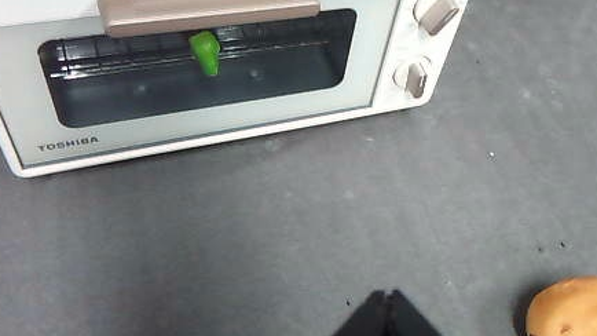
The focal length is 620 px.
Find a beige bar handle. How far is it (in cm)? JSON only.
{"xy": [129, 15], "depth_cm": 37.4}
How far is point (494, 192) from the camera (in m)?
0.605
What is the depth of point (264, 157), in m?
0.575
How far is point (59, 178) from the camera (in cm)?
52.0
